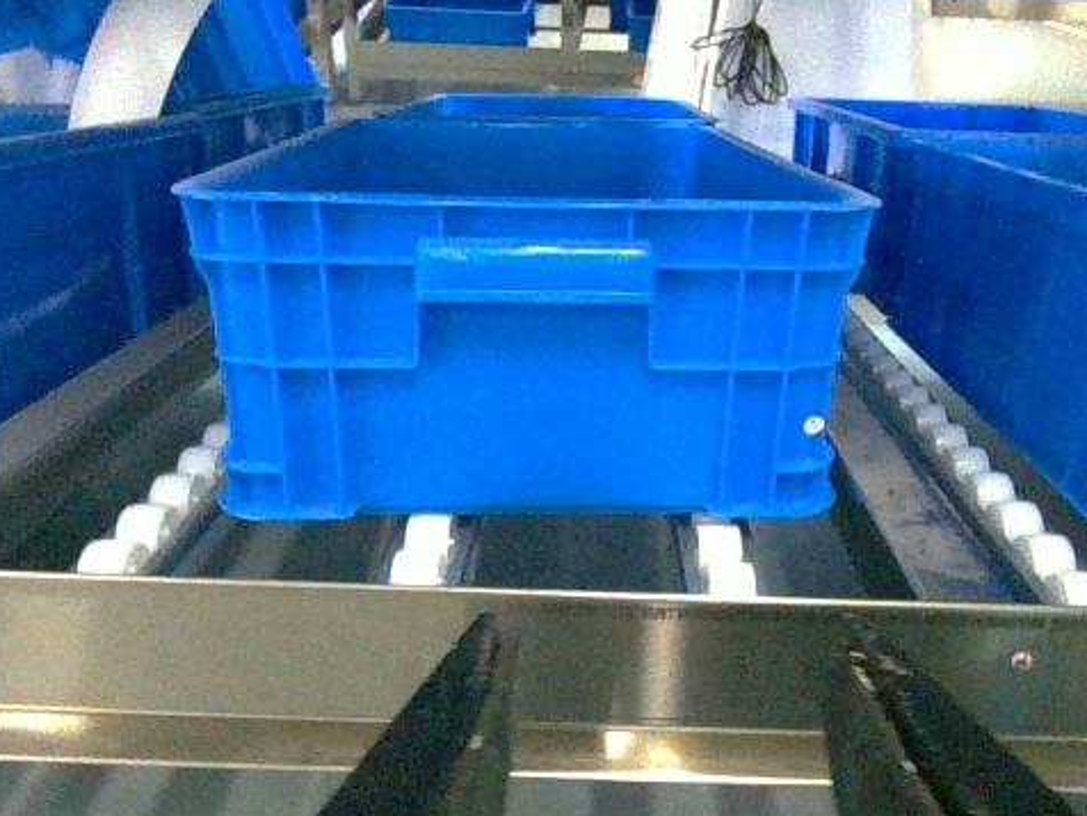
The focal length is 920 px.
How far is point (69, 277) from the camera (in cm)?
59.7
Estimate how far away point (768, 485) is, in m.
0.464
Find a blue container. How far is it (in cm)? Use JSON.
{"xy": [546, 316], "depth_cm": 42.4}
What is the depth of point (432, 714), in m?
0.083
